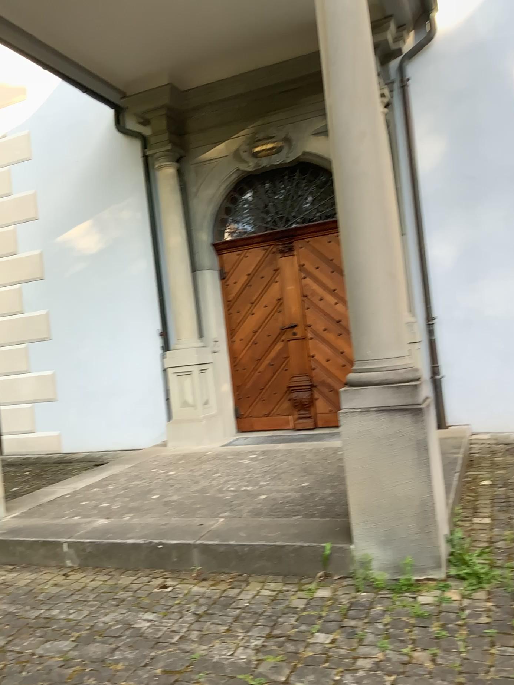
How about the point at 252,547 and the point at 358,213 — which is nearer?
the point at 358,213

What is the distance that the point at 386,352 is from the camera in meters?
2.93

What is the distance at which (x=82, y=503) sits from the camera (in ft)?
14.3

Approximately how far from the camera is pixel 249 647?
237 centimetres

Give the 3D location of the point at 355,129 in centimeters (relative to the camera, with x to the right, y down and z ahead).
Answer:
(50, -107, 296)

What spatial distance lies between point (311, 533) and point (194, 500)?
3.85 feet

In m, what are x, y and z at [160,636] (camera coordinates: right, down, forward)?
(-0.41, 1.26, 2.56)

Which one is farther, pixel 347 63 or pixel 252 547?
pixel 252 547

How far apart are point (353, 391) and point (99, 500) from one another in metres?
2.37

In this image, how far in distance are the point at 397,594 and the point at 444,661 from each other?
0.54 meters

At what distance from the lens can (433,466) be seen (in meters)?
2.79

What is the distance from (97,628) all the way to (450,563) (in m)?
1.69

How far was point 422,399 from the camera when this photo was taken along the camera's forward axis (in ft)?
9.39

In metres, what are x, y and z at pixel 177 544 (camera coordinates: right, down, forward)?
(-0.45, 1.14, 3.36)

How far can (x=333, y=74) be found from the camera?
2991 mm

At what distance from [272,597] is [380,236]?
5.99 feet

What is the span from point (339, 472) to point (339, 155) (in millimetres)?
2401

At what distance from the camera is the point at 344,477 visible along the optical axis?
9.91 ft

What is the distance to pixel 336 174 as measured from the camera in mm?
3033

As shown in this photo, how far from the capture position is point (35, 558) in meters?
3.73
